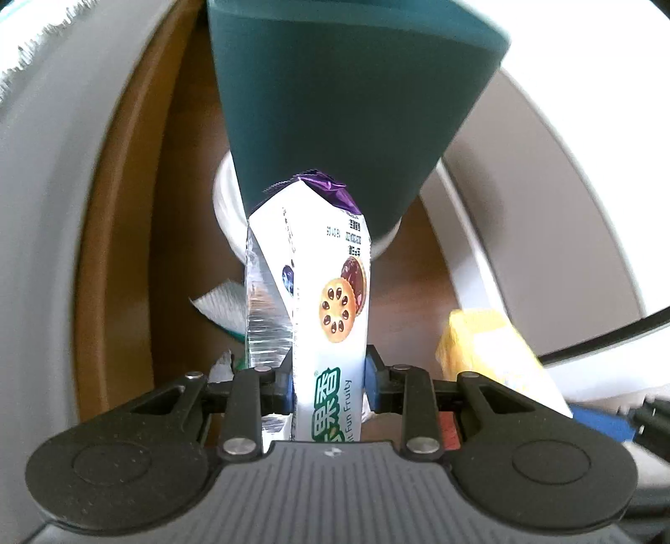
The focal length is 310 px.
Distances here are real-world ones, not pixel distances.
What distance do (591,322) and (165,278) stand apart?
2.196ft

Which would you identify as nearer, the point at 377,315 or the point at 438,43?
the point at 438,43

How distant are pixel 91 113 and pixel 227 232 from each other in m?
0.243

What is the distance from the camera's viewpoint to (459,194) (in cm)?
53.9

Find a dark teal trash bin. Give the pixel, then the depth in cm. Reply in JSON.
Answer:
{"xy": [348, 96], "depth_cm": 17.7}

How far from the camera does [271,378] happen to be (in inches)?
4.06

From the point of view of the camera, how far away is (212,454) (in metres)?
0.057

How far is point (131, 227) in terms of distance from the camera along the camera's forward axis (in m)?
0.329

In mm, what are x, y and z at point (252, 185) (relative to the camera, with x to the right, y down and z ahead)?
(-68, -82, 255)

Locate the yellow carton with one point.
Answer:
(490,347)

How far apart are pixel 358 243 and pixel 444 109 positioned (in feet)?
0.512

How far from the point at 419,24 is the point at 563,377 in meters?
0.453

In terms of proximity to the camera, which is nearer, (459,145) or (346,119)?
(346,119)

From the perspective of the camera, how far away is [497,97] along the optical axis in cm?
37.3

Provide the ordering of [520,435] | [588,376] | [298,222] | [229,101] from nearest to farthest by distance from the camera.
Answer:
1. [520,435]
2. [298,222]
3. [229,101]
4. [588,376]

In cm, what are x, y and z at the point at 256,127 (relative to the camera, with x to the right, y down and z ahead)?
(-5.1, -10.4, 19.2)

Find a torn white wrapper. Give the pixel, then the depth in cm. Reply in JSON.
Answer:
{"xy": [222, 310], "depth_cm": 50.9}

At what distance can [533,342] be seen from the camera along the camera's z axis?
0.400 metres

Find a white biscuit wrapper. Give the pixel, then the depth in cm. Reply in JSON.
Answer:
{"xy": [323, 293], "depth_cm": 11.5}

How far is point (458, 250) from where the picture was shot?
0.555m

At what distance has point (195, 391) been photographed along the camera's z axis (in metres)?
0.082
